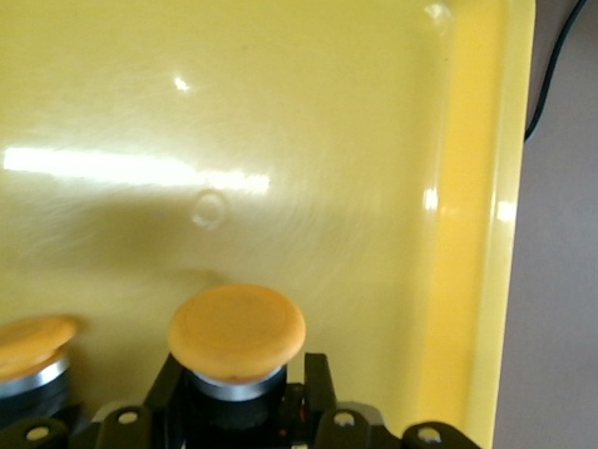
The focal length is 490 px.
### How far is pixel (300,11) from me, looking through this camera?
Close to 21.5 cm.

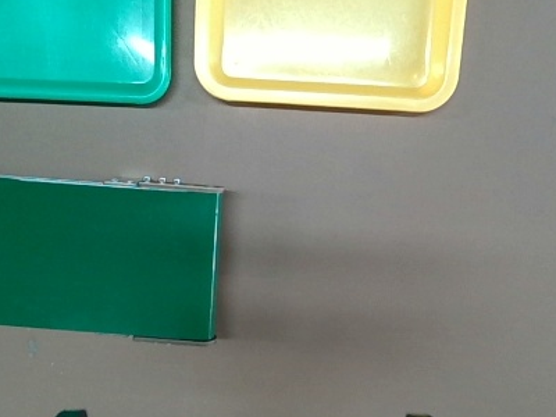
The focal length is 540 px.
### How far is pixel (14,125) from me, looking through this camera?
Close to 57.8 cm.

